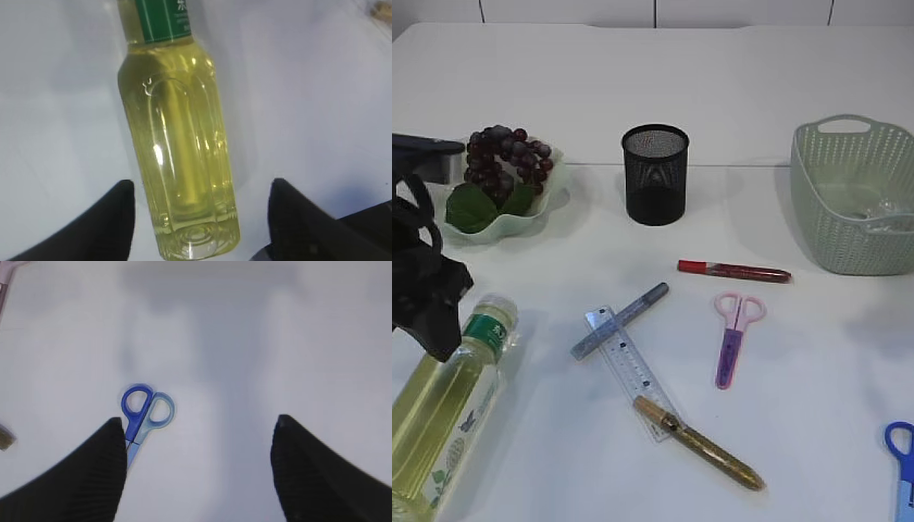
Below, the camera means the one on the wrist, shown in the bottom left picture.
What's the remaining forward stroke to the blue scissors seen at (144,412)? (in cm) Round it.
The blue scissors seen at (144,412): 17 centimetres.

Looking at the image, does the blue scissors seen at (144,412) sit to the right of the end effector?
Nope.

